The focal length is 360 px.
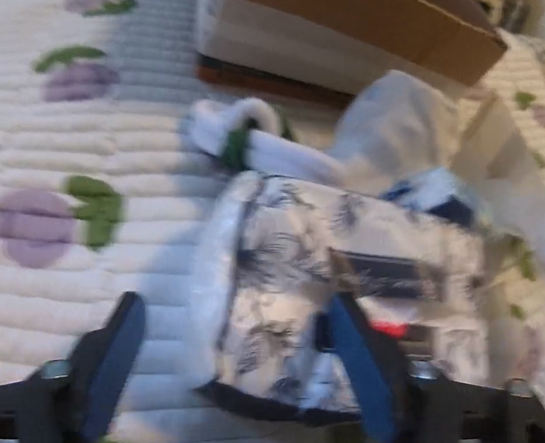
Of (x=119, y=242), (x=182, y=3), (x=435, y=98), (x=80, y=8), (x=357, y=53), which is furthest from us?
(x=182, y=3)

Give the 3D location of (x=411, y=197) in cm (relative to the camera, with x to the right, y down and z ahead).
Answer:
(6.3, -1.0, 15.4)

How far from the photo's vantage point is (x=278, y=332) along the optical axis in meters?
0.11

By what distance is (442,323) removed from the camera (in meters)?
0.12

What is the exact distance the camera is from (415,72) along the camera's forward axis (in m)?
0.23

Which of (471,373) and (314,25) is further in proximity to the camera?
(314,25)

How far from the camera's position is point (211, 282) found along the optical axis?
4.24 inches

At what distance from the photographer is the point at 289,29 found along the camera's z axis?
0.19 m

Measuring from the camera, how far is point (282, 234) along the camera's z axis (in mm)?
118

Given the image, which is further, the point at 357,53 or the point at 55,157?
the point at 357,53

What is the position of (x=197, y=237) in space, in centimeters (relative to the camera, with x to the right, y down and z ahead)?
(-3.5, 0.8, 16.7)

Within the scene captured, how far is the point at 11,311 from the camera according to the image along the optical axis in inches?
4.59

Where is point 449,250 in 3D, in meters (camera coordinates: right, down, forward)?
(0.072, 0.012, 0.133)

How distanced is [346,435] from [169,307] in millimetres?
95

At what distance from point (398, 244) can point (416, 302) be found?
23 millimetres

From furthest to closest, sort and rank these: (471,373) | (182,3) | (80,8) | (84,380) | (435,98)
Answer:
(182,3) > (80,8) > (435,98) > (471,373) > (84,380)

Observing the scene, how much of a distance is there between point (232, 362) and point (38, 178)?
138 millimetres

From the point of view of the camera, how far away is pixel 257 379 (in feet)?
0.32

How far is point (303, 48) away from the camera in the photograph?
0.20 meters

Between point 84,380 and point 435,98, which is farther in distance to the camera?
point 435,98

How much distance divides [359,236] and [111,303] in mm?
101

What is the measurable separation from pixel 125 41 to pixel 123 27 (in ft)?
0.07

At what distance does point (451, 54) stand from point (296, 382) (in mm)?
230
